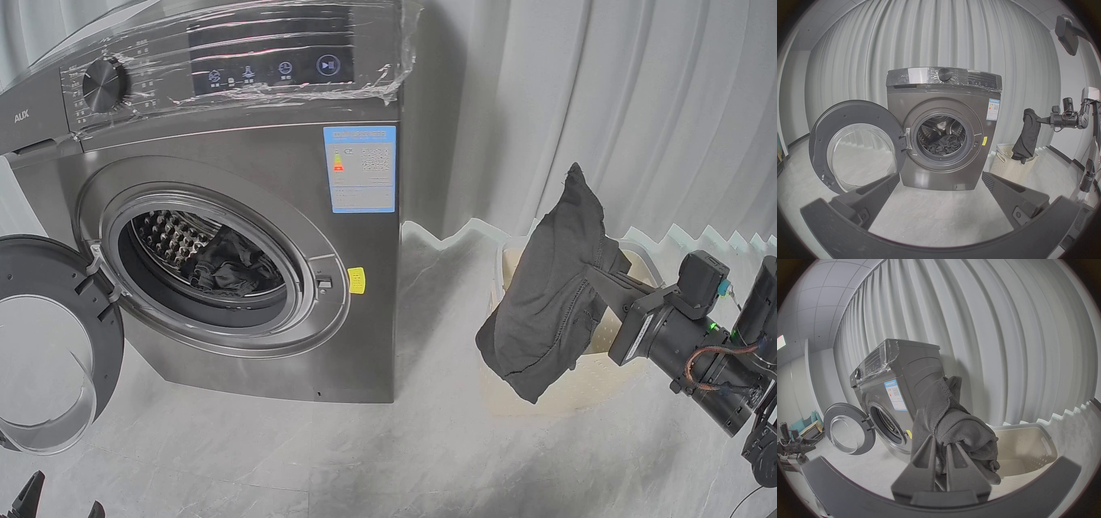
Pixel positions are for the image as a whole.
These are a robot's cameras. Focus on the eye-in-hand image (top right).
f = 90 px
Operator: How far does the camera sit from the drum at (942,142) in inches? Return JSON.
Robot: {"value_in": 26.7}
Operator: In terms of distance to the camera, which is greater: the surface at (871,128) or the surface at (934,177)? Return JSON.
Robot: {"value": "surface at (934,177)"}
Operator: Any idea how far the surface at (950,150) is from the drum at (942,142) in inches? Return JSON.
Robot: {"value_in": 3.3}
